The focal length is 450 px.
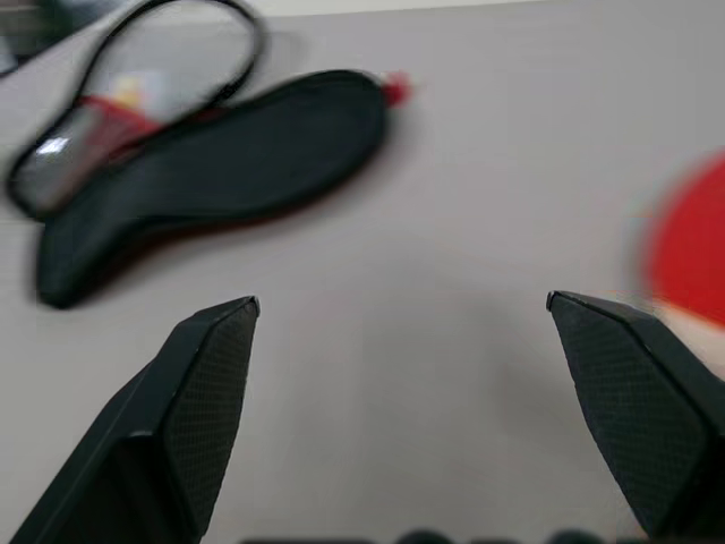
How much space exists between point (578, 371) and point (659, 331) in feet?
0.072

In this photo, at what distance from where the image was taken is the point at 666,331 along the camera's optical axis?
0.073 m

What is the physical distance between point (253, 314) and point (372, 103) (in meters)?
0.235

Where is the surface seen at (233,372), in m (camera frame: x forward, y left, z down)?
(0.087, 0.024, 0.020)

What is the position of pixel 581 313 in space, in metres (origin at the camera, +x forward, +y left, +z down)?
(0.090, -0.046, 0.009)

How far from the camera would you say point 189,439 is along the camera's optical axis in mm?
65

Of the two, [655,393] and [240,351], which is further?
[240,351]

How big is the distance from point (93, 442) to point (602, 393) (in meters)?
0.084

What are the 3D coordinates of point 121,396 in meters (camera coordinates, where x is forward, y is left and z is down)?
(0.064, 0.034, 0.018)

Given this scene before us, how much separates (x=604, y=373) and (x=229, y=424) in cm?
7.0

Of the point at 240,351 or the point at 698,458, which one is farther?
the point at 240,351

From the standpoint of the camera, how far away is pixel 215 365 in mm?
76

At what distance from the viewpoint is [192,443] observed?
0.217 ft

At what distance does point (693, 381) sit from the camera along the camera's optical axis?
6.3cm

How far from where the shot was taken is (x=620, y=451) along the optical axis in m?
0.076

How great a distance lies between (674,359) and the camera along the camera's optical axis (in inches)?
2.63

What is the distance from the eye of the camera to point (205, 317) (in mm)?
83

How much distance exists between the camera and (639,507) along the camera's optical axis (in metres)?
0.071

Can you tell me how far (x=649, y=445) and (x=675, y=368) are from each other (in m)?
0.013
